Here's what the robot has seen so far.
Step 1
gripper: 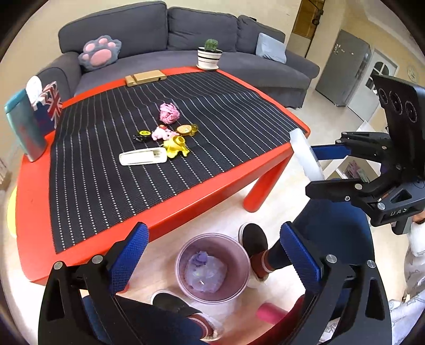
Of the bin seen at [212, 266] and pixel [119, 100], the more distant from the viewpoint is the bin seen at [212, 266].
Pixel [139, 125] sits 281 mm from the camera.
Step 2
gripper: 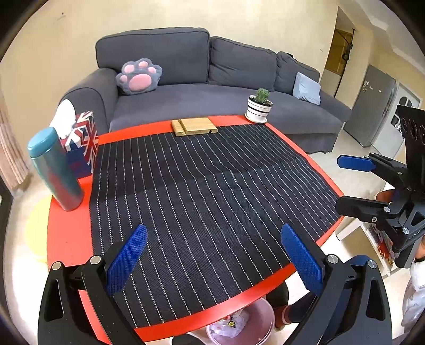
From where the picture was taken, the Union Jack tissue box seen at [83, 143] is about 249 mm away.
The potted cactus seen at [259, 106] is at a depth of 523 mm.
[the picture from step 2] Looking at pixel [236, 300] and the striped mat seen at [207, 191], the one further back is the striped mat seen at [207, 191].
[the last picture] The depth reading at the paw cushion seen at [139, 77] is 722 mm.
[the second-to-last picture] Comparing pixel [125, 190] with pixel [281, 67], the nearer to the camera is pixel [125, 190].
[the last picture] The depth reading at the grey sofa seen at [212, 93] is 884 mm.
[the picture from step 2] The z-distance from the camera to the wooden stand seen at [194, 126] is 463 mm.
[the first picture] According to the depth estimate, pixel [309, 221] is 312 mm from the camera.
